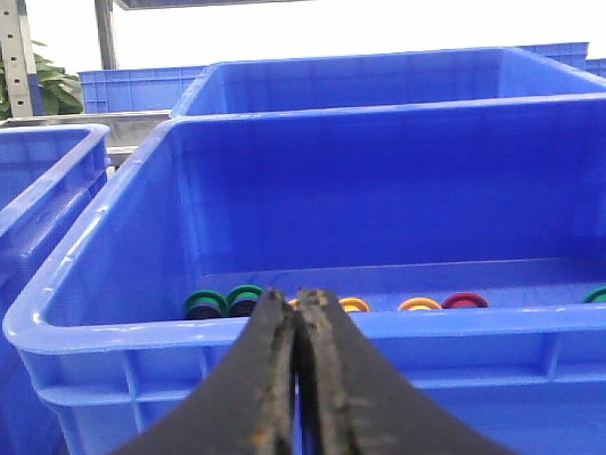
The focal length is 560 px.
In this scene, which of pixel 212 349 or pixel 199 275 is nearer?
pixel 212 349

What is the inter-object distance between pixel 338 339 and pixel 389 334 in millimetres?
115

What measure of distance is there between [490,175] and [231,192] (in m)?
0.24

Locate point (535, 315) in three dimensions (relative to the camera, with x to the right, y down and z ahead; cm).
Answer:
(8.6, 3.2, 21.1)

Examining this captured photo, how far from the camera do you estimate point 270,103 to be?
81.0 cm

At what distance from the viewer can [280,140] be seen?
49.5 cm

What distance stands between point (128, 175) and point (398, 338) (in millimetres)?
229

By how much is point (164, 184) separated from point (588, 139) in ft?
1.22

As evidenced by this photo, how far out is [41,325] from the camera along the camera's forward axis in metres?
0.22

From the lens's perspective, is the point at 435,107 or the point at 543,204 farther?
the point at 543,204

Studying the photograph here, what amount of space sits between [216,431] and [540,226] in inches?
20.78

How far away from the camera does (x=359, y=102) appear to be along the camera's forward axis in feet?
2.66

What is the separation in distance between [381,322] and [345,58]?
0.64 metres

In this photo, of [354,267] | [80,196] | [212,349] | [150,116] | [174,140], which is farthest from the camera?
[150,116]

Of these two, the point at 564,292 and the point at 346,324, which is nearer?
the point at 346,324

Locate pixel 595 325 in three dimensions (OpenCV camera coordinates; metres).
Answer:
(0.104, 0.035, 0.204)

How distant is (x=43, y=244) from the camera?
0.34m

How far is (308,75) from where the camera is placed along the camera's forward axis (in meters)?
0.80

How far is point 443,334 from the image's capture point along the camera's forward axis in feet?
0.67

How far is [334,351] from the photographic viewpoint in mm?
91

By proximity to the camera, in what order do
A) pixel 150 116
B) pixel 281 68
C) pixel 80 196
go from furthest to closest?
1. pixel 150 116
2. pixel 281 68
3. pixel 80 196

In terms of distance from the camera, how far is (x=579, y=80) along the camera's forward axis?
1.861ft

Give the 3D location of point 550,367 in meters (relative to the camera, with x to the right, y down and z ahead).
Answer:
(0.093, 0.053, 0.217)
